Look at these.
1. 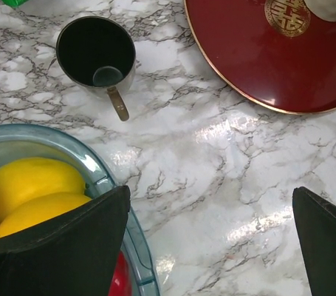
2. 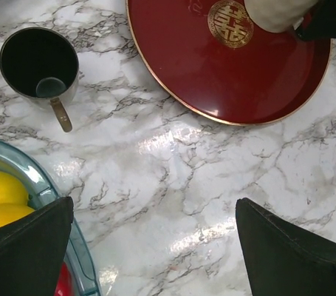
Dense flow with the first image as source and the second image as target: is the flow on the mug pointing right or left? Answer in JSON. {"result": "left"}
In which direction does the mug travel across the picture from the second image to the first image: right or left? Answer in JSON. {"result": "right"}
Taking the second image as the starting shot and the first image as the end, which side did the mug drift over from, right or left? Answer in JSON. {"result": "left"}
